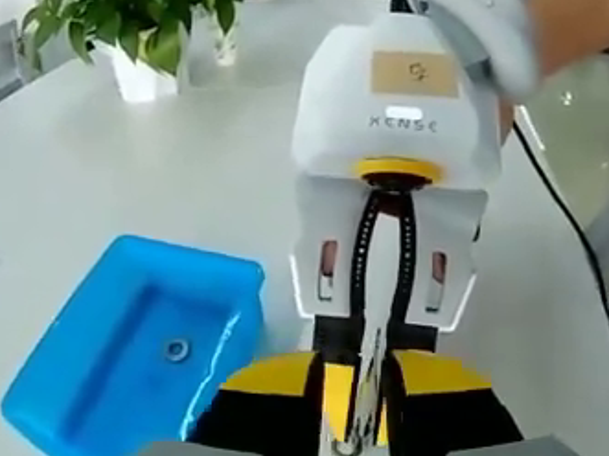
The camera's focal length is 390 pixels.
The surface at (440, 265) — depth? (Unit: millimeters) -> 160mm.
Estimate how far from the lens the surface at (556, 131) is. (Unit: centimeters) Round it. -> 208cm.
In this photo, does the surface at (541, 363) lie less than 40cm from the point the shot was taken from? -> Yes.
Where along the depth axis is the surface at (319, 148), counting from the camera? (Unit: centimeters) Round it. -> 11cm.
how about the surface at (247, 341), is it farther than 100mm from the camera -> Yes.
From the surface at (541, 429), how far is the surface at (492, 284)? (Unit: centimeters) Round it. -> 13cm.
